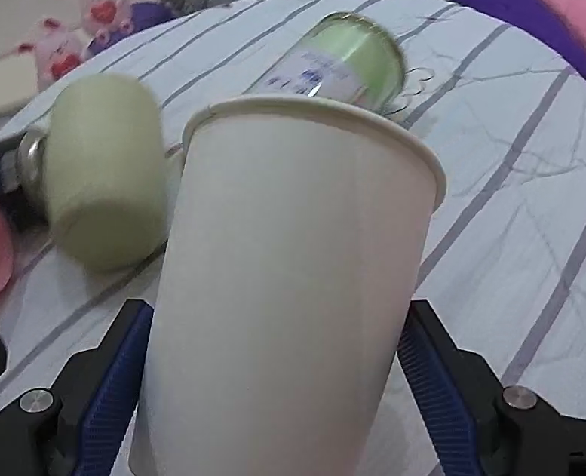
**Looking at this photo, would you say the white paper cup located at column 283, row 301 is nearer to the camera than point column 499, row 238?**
Yes

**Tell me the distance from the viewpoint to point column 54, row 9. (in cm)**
About 119.2 cm

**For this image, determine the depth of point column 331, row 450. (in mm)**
About 90 mm

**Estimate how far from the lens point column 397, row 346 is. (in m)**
About 0.106 m

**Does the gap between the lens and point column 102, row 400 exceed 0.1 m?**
No

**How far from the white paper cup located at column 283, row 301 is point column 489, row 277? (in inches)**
About 5.4 in

